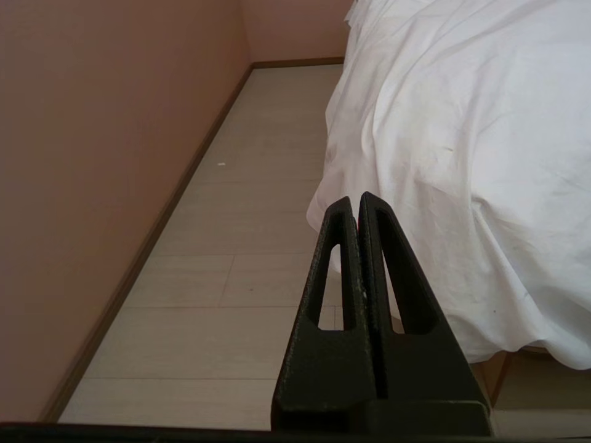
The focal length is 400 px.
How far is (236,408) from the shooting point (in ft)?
2.700

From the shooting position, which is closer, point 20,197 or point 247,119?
point 20,197

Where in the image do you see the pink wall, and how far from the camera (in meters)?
(50, 184), 0.878 meters

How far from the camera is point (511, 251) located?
338 millimetres

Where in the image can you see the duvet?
(518, 173)

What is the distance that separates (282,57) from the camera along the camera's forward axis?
2.665m

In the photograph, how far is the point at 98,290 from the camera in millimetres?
1017

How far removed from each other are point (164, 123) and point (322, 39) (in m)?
1.563

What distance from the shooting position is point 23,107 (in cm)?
81.5

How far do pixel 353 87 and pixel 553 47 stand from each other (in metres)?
0.262

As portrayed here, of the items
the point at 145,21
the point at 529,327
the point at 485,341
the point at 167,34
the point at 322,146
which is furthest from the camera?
the point at 322,146

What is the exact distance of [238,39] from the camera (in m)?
2.346

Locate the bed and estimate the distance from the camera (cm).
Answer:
[498,370], 69.6 cm

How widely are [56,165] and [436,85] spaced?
0.823 metres

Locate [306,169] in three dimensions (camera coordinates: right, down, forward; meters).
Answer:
(0.046, -0.201, 1.564)

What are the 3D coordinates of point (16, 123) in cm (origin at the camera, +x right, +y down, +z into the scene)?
(-53.5, -18.8, 80.0)

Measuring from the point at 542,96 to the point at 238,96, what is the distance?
2086 millimetres

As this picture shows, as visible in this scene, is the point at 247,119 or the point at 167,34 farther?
the point at 247,119

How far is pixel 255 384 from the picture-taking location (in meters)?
0.860

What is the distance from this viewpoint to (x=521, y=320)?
13.35 inches
